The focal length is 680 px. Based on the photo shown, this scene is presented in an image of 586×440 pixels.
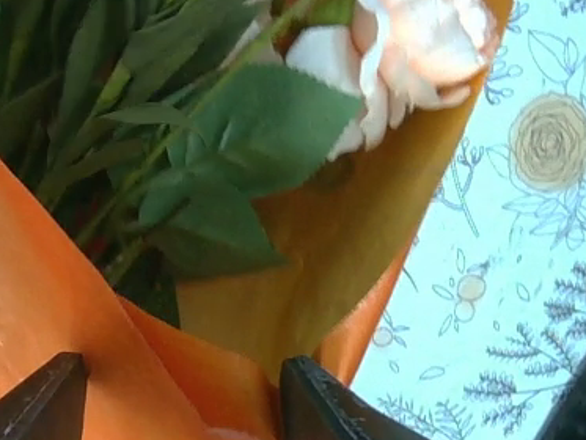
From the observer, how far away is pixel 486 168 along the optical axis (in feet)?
0.941

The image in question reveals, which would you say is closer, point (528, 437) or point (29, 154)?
point (29, 154)

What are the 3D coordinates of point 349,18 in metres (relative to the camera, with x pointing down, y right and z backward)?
(-0.053, 0.014, -0.191)

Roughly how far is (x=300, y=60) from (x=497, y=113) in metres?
0.120

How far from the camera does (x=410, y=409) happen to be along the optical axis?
29.3 cm

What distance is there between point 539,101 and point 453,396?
12.5 centimetres

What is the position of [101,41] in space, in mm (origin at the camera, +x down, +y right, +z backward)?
(-46, -49, -174)

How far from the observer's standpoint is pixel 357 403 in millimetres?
111

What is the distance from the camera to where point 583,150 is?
0.982 ft

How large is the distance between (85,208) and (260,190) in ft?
0.171

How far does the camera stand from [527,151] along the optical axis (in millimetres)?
291

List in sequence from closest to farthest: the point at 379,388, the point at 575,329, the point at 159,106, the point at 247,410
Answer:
1. the point at 247,410
2. the point at 159,106
3. the point at 379,388
4. the point at 575,329

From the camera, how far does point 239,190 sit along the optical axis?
19.8 cm

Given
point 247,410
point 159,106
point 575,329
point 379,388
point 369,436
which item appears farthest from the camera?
point 575,329

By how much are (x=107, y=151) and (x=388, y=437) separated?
0.121 metres

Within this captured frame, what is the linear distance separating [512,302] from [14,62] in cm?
22.1

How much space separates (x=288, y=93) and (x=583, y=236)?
0.177 metres

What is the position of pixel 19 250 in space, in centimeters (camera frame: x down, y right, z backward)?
(0.6, -6.0, -14.1)

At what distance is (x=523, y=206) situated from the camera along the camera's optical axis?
295 millimetres

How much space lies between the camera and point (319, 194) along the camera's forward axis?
216mm

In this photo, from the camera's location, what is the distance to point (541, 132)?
29.2 centimetres

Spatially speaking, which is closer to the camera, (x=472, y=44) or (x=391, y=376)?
(x=472, y=44)

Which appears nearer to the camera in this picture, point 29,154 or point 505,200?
point 29,154
